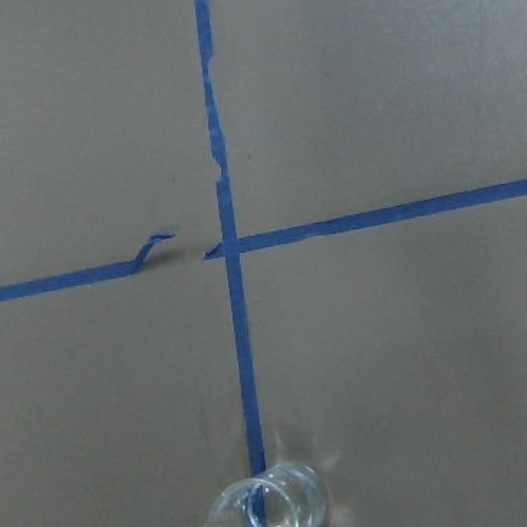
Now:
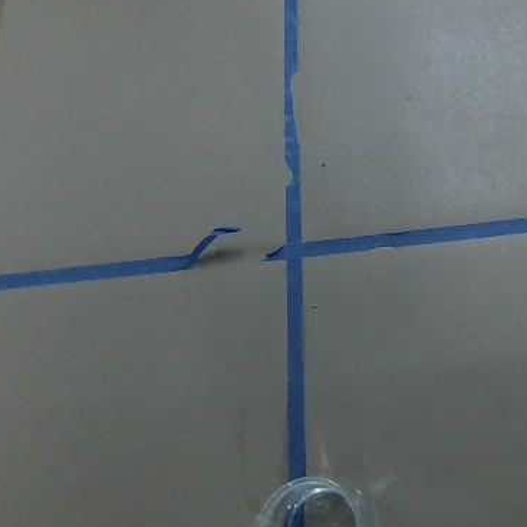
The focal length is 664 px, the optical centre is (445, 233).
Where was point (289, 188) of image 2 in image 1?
[219, 184]
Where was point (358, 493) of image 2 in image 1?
[309, 470]
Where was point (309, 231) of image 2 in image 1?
[243, 227]
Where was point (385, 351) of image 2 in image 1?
[325, 338]
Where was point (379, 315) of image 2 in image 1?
[316, 304]
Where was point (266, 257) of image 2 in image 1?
[205, 256]
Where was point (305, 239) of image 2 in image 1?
[239, 234]
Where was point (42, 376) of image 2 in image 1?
[24, 383]
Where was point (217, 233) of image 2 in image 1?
[155, 240]
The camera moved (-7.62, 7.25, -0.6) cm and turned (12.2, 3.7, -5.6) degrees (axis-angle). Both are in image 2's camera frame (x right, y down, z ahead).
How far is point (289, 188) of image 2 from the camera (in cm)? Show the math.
Match in image 1: (219, 184)
Lens distortion: small
Without the rotation = (219, 184) rotated by (-12.2, -3.7, 5.6) degrees = (168, 302)
Disparity in x = 168 - 289 = -121 px
Pixels from centre = 168 - 445 = -277 px
Depth = (focal length · move right - pixels from centre · move ahead) / disparity = (664 · (-7.62) - (-277) · (-0.6)) / (-121) = (-5059.68 - 166.2) / (-121) = -5225.88 / (-121) = 43.2 cm
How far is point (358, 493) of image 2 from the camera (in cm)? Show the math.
Match in image 1: (309, 470)
Lens distortion: small
Without the rotation = (309, 470) rotated by (-12.2, -3.7, 5.6) degrees = (213, 632)
Disparity in x = 213 - 358 = -145 px
Pixels from centre = 213 - 445 = -232 px
Depth = (focal length · move right - pixels from centre · move ahead) / disparity = (664 · (-7.62) - (-232) · (-0.6)) / (-145) = (-5059.68 - 139.2) / (-145) = -5198.88 / (-145) = 35.9 cm
